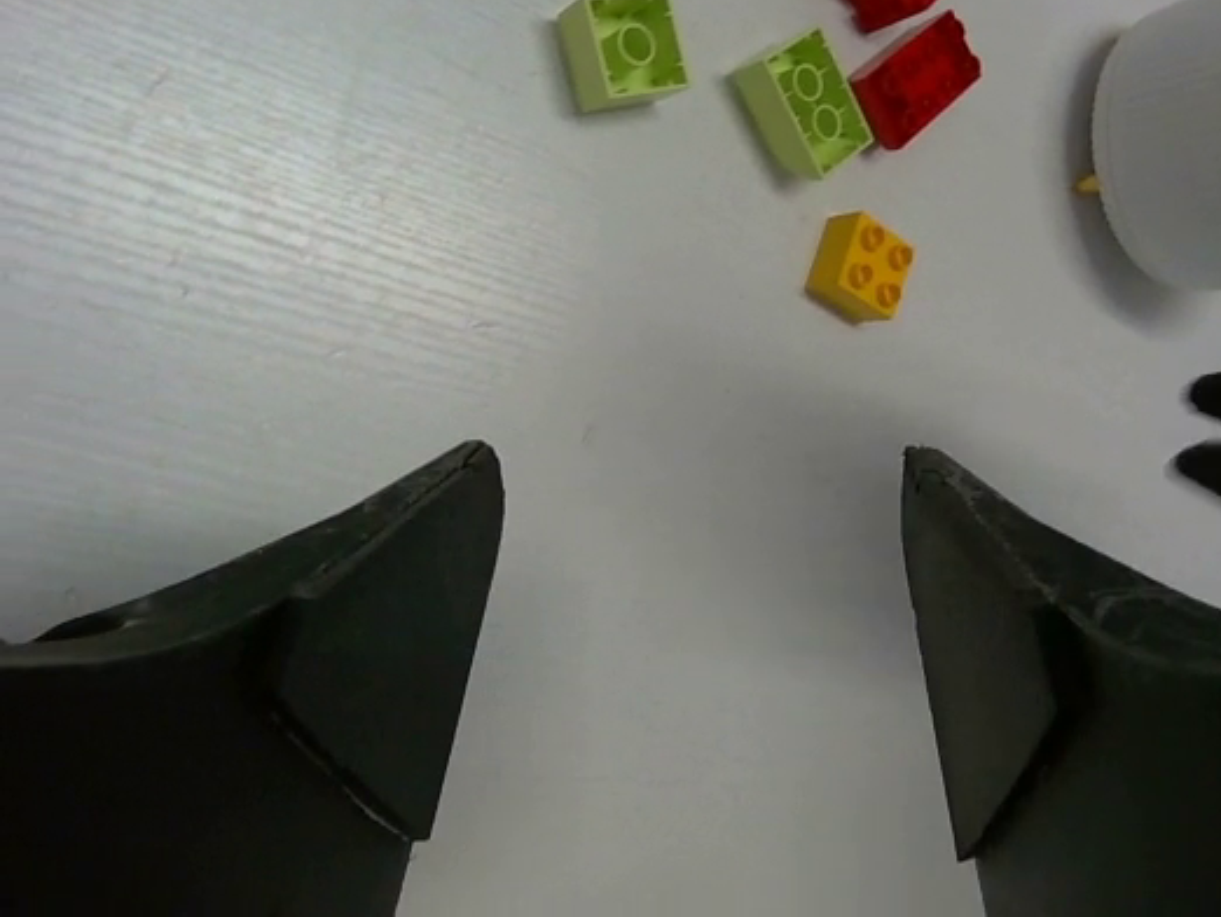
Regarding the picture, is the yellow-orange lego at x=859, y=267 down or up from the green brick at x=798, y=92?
down
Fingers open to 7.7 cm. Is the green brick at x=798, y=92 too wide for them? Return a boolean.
False
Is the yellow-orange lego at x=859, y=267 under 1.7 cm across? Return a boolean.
False
